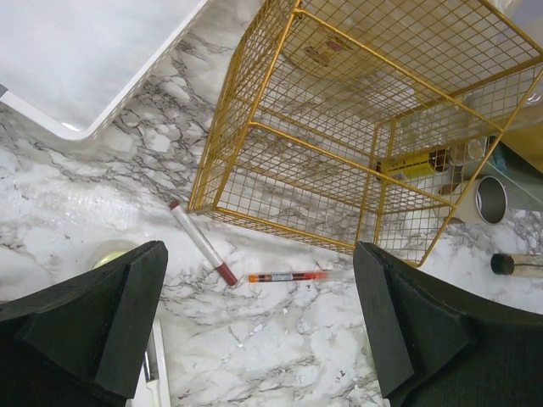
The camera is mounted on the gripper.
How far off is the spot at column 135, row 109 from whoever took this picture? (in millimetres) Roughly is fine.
about 377 mm
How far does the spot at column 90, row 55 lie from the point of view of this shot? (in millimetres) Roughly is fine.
about 359 mm
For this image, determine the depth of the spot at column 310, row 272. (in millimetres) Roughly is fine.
about 456 mm
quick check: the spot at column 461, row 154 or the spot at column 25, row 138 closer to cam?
the spot at column 25, row 138
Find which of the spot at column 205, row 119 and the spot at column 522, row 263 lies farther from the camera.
the spot at column 522, row 263
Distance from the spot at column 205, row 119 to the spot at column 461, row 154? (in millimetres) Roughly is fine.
about 315 mm
